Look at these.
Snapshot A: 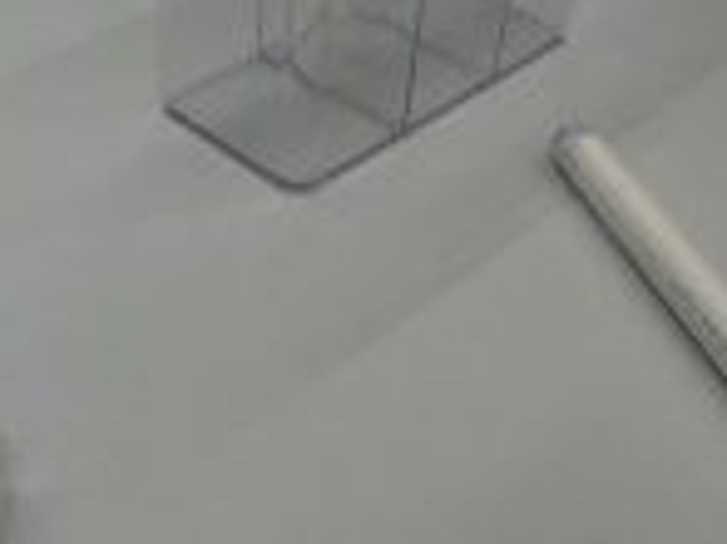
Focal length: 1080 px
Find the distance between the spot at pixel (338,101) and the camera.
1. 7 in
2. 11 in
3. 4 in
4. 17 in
2

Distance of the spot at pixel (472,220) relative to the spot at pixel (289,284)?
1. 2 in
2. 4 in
1

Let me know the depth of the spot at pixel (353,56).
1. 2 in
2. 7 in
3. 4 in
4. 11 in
4

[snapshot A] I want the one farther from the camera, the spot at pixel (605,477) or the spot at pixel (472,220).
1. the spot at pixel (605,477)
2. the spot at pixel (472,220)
2

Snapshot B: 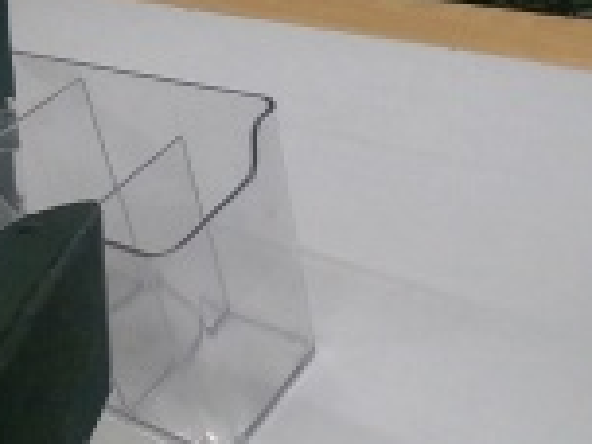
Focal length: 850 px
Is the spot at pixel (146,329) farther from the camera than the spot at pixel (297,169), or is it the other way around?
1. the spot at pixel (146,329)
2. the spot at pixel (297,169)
2

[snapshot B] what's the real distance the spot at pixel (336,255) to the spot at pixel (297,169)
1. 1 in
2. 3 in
2

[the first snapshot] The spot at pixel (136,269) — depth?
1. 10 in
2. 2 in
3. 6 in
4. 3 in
1

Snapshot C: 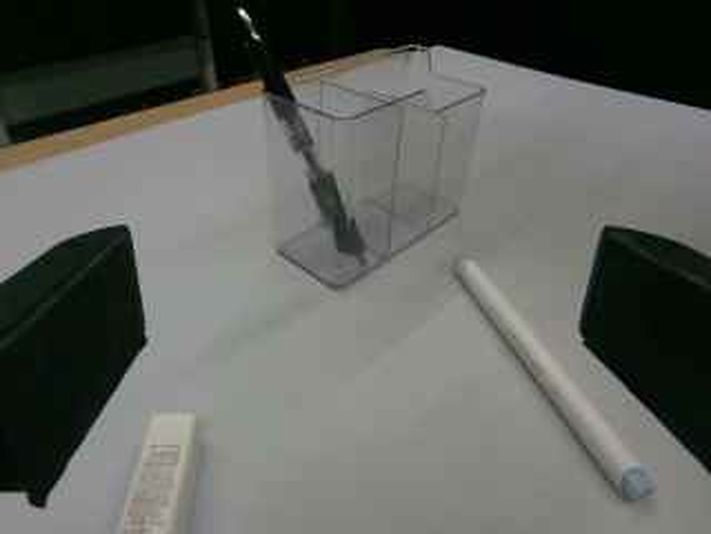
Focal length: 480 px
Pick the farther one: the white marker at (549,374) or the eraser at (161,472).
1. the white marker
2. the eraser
1

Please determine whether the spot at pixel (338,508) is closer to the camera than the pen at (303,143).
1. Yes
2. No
1

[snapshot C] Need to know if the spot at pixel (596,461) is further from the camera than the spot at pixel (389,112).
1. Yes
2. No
2

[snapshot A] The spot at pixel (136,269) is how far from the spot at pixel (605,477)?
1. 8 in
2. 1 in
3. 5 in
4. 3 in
3

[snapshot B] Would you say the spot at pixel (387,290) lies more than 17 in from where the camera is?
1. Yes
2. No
2

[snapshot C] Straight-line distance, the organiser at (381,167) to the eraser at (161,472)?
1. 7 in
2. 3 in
1

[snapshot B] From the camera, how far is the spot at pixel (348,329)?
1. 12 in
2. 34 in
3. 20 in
1

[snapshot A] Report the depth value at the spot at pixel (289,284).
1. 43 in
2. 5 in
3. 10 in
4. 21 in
3

